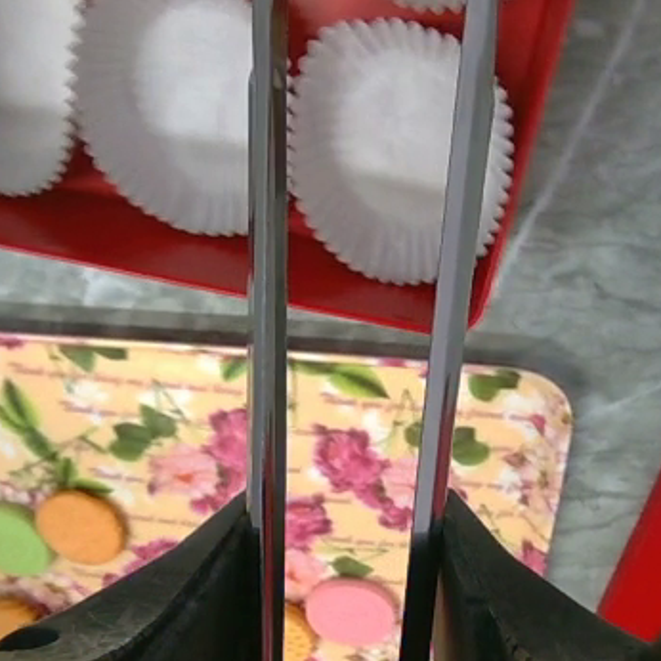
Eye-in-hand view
Reading the photo left to right like a line of English text, do you come to the golden cookie near <79, 526> before or after the photo's centre?
Answer: Before.
To get the pink cookie near <350, 612> sliding toward the green cookie near <2, 535>, which side of it do I hit, right or left, camera view?
Answer: Right.
To carry the pink cookie near <350, 612> over to the green cookie near <2, 535>, should the arm head toward the left side of the frame?
Answer: Yes.
To move the golden cookie near <79, 526> away from the middle of the image, do I slide it right or left?
Answer: Left.
